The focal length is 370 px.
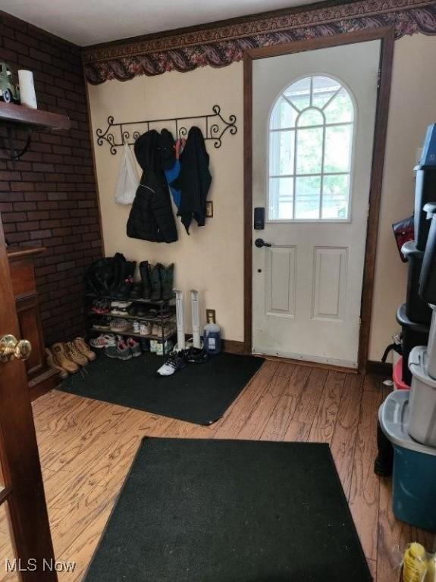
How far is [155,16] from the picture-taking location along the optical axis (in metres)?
2.42

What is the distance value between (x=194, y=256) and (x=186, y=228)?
9.8 inches

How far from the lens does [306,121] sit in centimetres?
247

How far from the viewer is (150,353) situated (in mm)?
3084

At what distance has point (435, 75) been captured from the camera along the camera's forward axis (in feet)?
7.00

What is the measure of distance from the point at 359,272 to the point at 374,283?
12 centimetres

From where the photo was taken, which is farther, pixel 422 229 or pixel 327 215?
pixel 327 215

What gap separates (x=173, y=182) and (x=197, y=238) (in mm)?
462

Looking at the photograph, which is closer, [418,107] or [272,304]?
[418,107]

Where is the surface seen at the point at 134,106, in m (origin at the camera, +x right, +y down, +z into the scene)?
(-0.65, -1.44, 2.92)

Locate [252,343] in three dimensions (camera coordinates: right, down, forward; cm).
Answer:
(28, 42, 299)

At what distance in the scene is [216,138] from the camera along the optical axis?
2.73 metres

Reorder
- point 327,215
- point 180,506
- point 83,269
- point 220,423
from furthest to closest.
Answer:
point 83,269 → point 327,215 → point 220,423 → point 180,506

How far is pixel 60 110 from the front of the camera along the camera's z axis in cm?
280

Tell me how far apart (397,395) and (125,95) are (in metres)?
2.82

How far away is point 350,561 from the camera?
133cm

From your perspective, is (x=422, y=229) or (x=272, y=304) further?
(x=272, y=304)

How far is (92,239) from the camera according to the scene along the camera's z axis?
126 inches

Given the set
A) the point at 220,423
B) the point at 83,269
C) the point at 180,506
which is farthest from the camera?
the point at 83,269

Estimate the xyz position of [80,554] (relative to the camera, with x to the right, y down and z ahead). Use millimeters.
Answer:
(-507, 972, 1381)

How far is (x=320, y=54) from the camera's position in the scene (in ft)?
7.72

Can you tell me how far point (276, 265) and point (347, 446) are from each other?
132 centimetres

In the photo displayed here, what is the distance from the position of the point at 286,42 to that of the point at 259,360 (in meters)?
2.20
